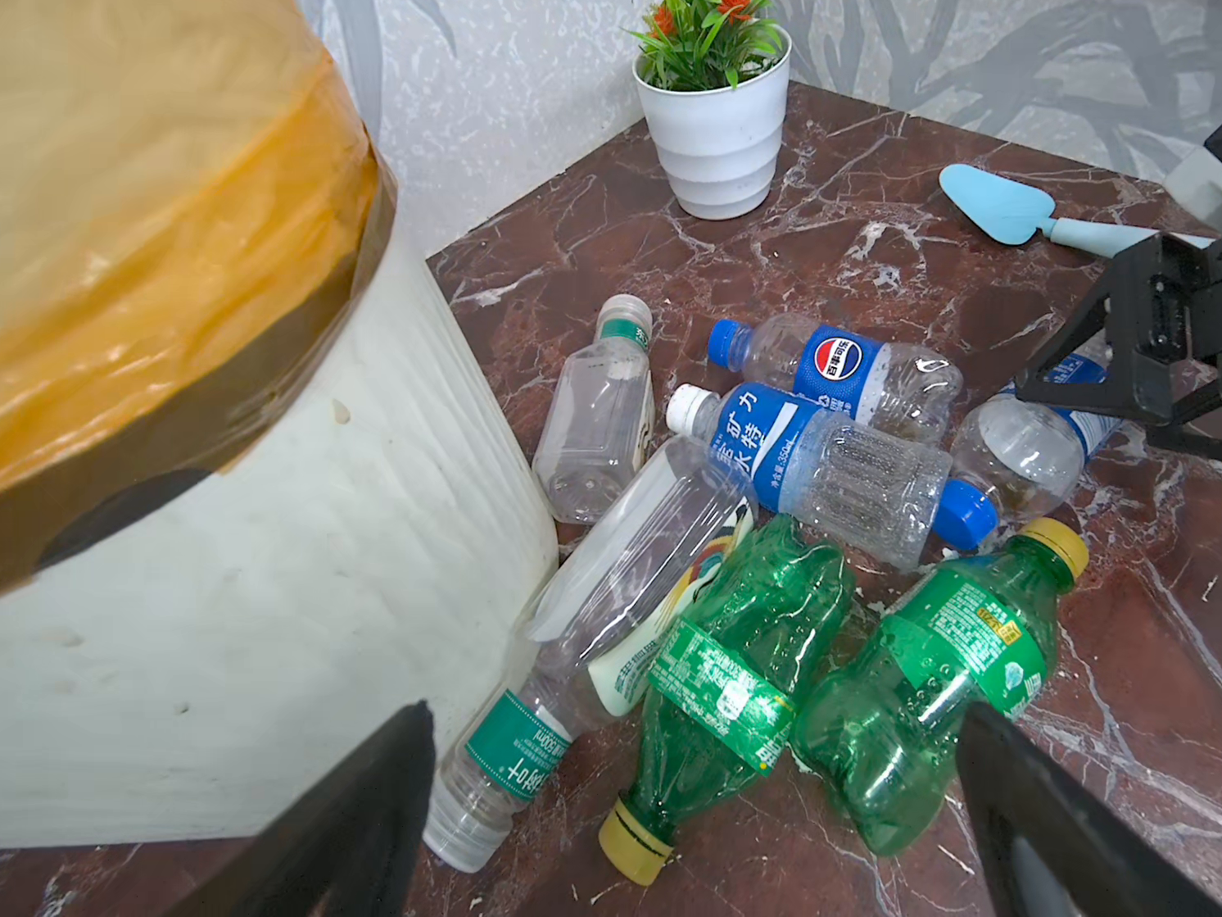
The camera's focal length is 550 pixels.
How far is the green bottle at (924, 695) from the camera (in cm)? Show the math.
Physical size ~ 15.8 cm
Edge pixels: (834, 801), (1068, 528)
Size in pixels = sqrt((1068 - 834)**2 + (801 - 528)**2) = 360 px
Depth = focal length * physical size / size in pixels = 550 * 15.8 / 360 = 24.1 cm
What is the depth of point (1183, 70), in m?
0.452
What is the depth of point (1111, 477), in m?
0.320
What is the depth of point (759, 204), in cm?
51.5
